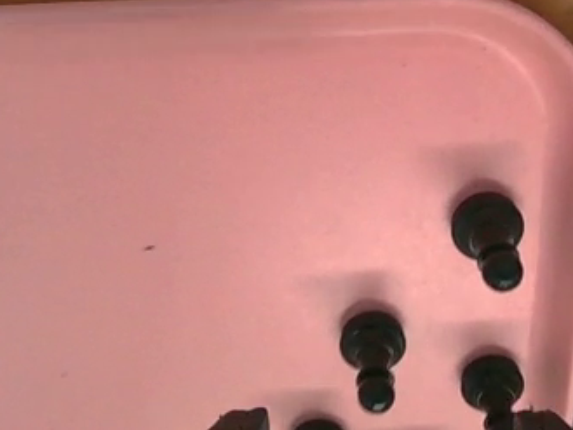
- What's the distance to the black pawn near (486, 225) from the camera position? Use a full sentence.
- Seen from the camera, the black pawn near (486, 225) lies at a depth of 143mm.
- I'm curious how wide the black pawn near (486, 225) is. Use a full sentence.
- The true width of the black pawn near (486, 225) is 13mm.
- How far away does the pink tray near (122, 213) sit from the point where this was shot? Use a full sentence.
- The camera's distance to the pink tray near (122, 213) comes out to 146mm.
